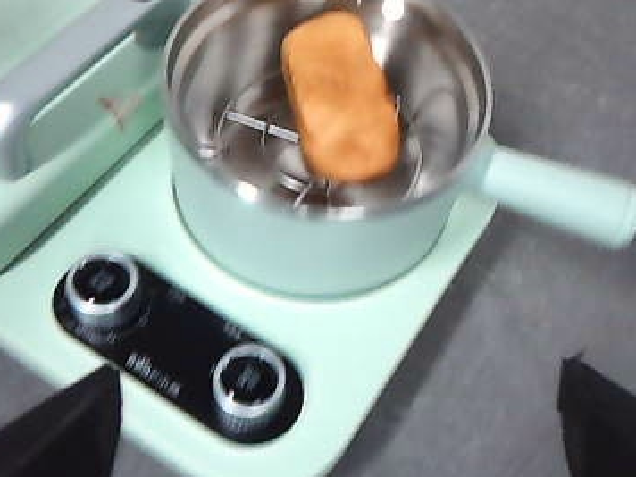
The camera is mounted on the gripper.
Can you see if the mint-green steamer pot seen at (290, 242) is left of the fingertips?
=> yes
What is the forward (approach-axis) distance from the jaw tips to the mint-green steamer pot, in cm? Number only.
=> 22
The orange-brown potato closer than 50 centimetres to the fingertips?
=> yes
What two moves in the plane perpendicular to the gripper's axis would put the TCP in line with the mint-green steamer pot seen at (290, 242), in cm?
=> 2 to the left, 8 down
